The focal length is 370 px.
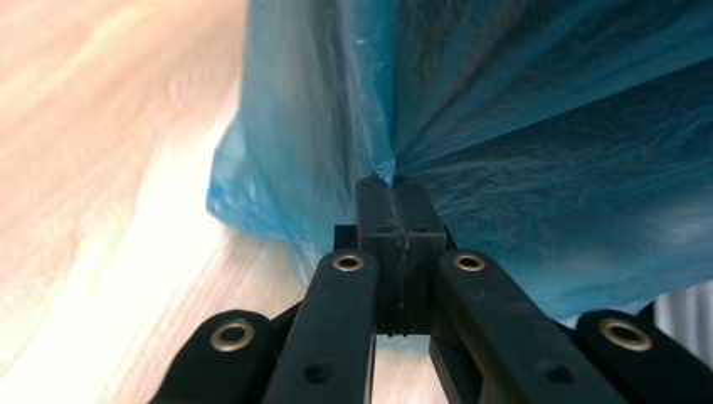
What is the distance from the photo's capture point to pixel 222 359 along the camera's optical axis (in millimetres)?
55

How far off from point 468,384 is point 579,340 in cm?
2.1

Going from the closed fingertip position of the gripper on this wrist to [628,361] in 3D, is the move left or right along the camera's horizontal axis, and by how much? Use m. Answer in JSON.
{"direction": "right", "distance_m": 0.031}

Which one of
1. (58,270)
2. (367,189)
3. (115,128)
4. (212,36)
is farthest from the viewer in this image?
(212,36)

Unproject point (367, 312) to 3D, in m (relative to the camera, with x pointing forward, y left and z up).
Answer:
(0.062, -0.002, -0.019)

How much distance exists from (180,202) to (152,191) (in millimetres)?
17

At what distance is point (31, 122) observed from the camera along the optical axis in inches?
7.86

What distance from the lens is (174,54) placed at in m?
0.245

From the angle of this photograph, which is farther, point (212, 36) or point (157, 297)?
point (212, 36)

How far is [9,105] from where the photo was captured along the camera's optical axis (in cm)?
20.3

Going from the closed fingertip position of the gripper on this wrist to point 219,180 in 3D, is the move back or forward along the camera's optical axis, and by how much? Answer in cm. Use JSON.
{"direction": "forward", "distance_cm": 8.0}

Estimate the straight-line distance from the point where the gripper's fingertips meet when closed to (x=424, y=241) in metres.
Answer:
0.031

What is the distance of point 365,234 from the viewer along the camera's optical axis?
0.084 metres

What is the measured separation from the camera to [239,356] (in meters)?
0.056

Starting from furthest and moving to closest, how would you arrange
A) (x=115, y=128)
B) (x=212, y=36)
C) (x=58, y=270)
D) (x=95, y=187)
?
(x=212, y=36) > (x=115, y=128) > (x=95, y=187) > (x=58, y=270)

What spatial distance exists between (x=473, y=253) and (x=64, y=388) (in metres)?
0.166

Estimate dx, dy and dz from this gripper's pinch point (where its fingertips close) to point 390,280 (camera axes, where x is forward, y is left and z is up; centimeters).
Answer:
(-2.9, 0.2, -1.1)

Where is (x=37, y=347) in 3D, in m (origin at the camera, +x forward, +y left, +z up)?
(0.148, 0.130, -0.059)

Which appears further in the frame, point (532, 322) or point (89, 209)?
point (89, 209)

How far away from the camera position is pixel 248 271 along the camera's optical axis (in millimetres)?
178

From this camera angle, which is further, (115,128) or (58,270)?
(115,128)

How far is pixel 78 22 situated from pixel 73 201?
0.145 m

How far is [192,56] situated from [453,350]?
252mm

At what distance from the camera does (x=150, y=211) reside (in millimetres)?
186

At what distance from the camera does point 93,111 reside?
21.0 centimetres

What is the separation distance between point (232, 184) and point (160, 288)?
0.199ft

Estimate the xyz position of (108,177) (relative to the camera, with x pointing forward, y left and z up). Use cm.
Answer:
(19.1, 13.1, 1.3)
